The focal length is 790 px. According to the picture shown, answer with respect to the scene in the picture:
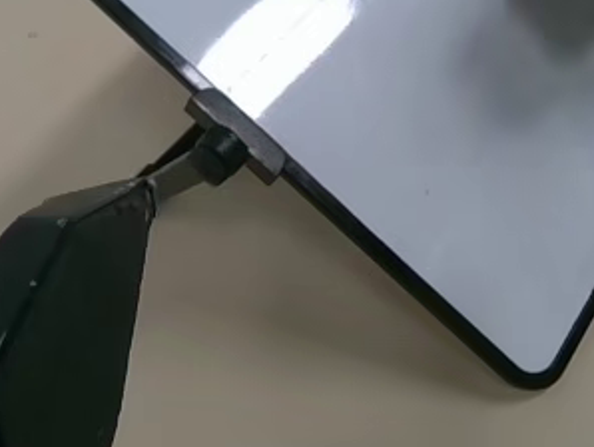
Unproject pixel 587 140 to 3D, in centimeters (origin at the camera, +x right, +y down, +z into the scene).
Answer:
(9.8, -2.8, 25.9)

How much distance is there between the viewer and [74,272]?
7.6 cm

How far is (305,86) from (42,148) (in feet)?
0.519

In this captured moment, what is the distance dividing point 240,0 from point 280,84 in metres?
0.028

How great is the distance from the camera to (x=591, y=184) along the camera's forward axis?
0.836ft

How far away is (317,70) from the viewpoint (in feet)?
0.755

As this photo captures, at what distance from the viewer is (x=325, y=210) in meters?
0.222

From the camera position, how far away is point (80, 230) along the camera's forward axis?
0.257 ft

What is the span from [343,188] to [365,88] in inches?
1.30

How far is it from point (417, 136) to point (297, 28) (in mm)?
48

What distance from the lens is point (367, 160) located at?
0.229 metres

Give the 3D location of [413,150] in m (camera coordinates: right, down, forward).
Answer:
(0.035, -0.022, 0.235)

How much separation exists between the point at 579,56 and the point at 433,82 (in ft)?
0.204

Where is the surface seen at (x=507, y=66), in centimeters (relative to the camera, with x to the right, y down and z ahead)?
(7.0, -5.2, 25.4)

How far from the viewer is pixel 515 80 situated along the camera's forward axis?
0.834ft

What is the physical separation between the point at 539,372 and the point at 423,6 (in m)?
0.119

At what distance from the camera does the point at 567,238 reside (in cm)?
24.7

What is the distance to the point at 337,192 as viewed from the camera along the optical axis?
22.4 centimetres
